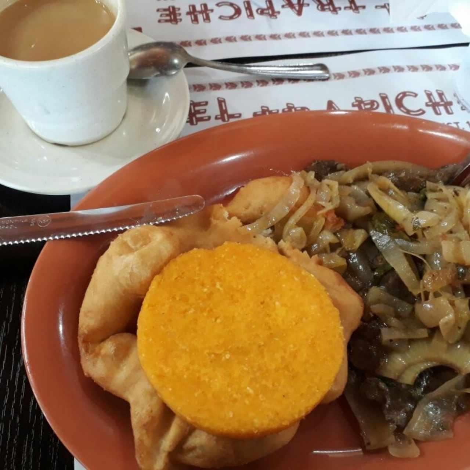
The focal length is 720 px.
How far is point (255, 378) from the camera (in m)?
0.35
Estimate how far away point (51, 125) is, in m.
0.43
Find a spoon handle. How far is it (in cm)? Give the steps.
Position in the image: (270, 69)
Edges: (189, 60), (329, 73)
Span in the image = sqrt((329 - 189)^2 + (73 - 60)^2) = 141 px
Actual span: about 9.7 cm
Depth = focal length * actual span / span in the image = 720 * 9.7 / 141 = 49.5 cm
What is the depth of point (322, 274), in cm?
38.6
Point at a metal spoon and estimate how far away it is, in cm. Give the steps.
Position in the image: (179, 58)
Edges: (129, 57), (328, 73)
Span in the image = sqrt((328 - 129)^2 + (73 - 57)^2) = 200 px
Actual span: about 13.2 cm
Depth = focal length * actual span / span in the image = 720 * 13.2 / 200 = 47.5 cm
